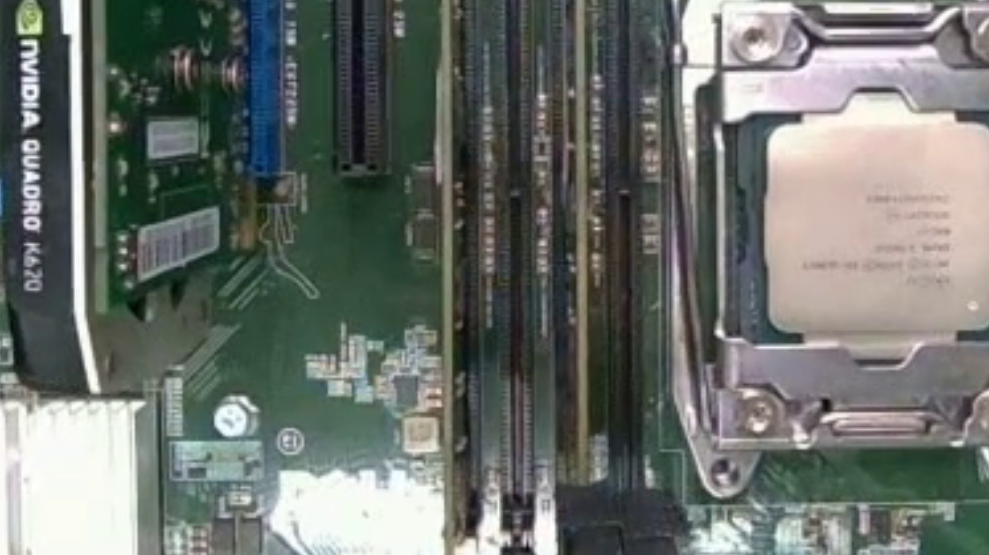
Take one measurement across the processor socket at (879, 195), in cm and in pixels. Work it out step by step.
Real size ≈ 8.2 cm
Opposite edges: (879, 3), (879, 445)
Size in pixels = 445 − 3 = 442 px
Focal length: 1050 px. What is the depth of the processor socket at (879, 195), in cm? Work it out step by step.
Distance from the camera = focal length × real size ÷ size in pixels = 1050 × 8.2 ÷ 442 = 19.5 cm
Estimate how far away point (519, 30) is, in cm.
19.6
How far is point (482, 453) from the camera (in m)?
0.196
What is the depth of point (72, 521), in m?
0.189
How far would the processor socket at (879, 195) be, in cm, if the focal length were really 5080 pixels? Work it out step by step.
Distance from the camera = focal length × real size ÷ size in pixels = 5080 × 8.2 ÷ 442 = 94.2 cm
